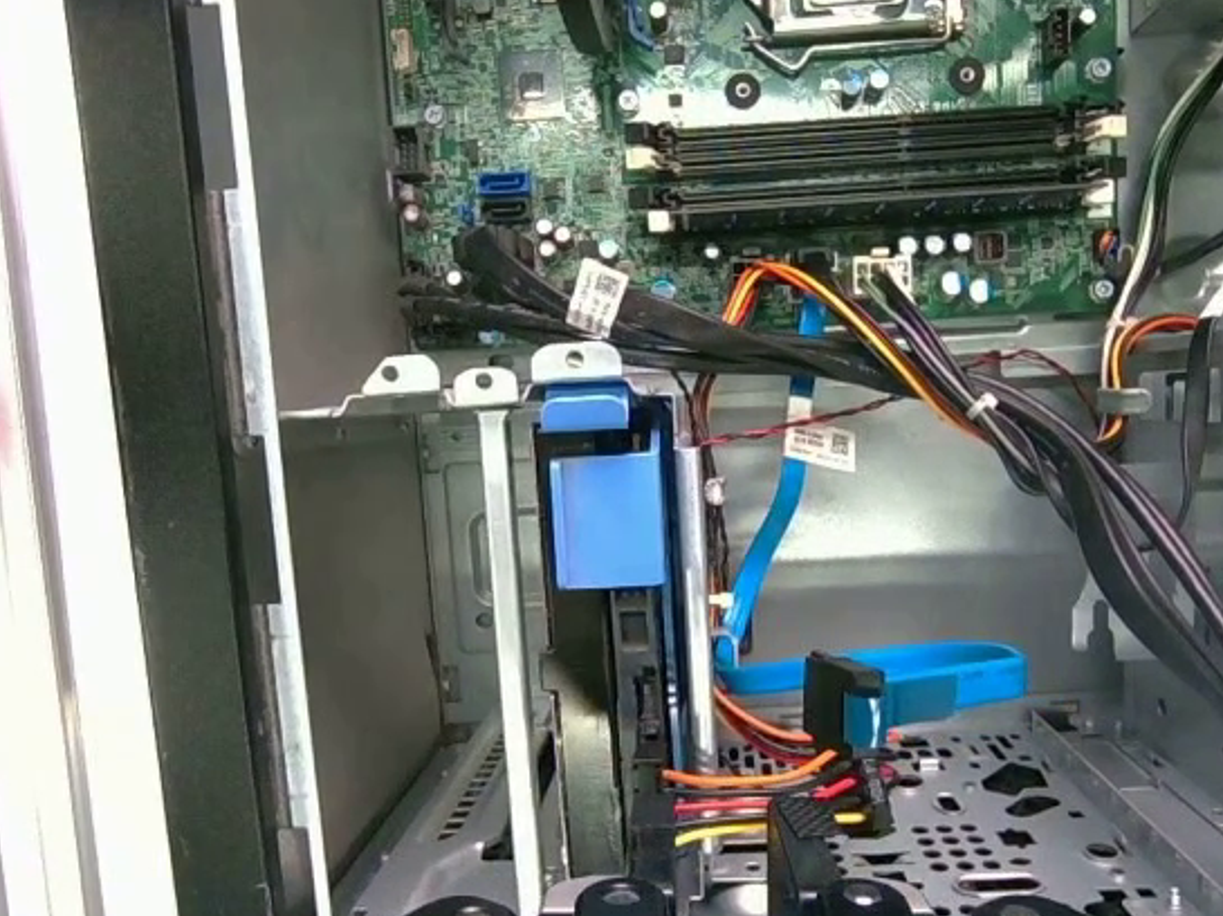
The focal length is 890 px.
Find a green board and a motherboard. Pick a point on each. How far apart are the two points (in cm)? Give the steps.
Green board: at (452, 84), depth ~ 30.6 cm
Motherboard: at (681, 113), depth ~ 30.4 cm
Offset across the image ~ 8.0 cm
Depth offset = 30.6 - 30.4 = 0.2 cm
Straight-line distance = sqrt(offset across the image**2 + depth offset**2) = sqrt(8.0**2 + 0.2**2) = 8.0 cm
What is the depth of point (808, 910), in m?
0.12
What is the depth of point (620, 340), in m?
0.25
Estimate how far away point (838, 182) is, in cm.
30.1
